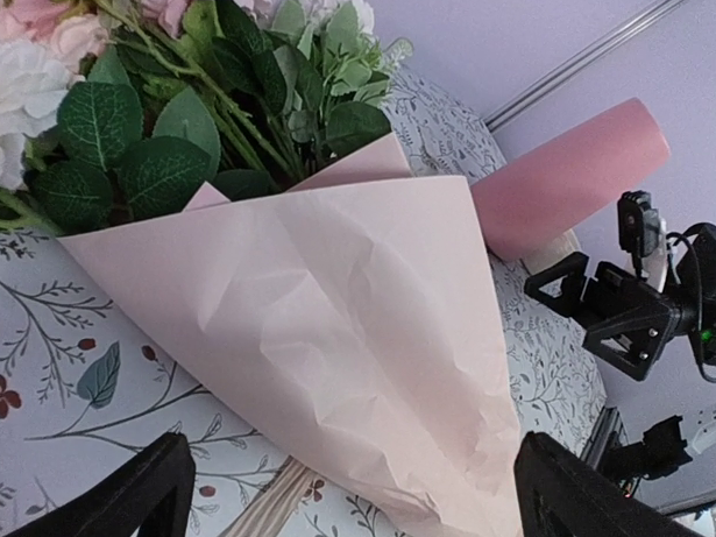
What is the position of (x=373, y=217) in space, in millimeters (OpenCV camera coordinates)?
(5, -19, 143)

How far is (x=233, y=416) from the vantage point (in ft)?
0.609

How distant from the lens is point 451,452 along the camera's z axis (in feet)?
0.650

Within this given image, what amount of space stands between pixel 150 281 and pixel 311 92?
125mm

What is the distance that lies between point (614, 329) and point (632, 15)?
2.739ft

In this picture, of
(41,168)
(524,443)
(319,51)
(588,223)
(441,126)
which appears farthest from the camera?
(588,223)

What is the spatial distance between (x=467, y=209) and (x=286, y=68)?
116 mm

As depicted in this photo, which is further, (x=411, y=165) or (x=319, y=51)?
(x=411, y=165)

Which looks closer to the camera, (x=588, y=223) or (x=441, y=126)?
(x=441, y=126)

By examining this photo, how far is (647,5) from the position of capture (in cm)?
59.0

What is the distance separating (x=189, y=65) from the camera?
171mm

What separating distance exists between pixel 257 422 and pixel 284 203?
95 mm

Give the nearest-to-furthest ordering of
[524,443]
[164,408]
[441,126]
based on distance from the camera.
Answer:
[524,443] < [164,408] < [441,126]

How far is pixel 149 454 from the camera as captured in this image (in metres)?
0.077

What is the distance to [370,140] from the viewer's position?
0.617 feet

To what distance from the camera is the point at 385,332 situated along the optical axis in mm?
161

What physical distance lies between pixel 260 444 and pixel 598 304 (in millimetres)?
330

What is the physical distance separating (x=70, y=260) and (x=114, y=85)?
0.086m

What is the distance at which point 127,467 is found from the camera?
7.0cm

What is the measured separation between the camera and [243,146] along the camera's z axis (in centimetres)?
20.3

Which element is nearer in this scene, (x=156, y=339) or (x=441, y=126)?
(x=156, y=339)

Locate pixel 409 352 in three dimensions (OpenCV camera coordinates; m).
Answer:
(0.022, 0.036, 0.166)

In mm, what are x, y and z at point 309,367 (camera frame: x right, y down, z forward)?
(-19, 38, 149)
